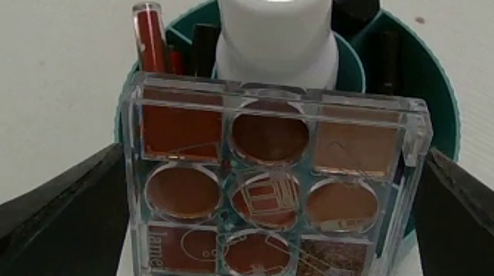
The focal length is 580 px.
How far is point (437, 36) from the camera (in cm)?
39.7
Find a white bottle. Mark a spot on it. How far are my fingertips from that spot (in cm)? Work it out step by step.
Where the fingertips would meet: at (273, 161), depth ≈ 14.9 cm
White bottle: at (275, 9), depth ≈ 17.0 cm
Forward = object depth − fingertip depth = 17.0 − 14.9 = 2.1 cm
Right of the fingertips ≈ 0.0 cm
Down from the fingertips ≈ -4.2 cm
Total distance = √(forward² + right² + down²) = √(2.1² + 0.0² + (-4.2)²) = 4.7 cm
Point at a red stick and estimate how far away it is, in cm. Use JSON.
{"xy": [148, 36], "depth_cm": 25.8}
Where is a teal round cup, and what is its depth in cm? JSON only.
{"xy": [442, 104], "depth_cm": 26.7}
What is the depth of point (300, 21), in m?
0.175
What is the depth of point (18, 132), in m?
0.350
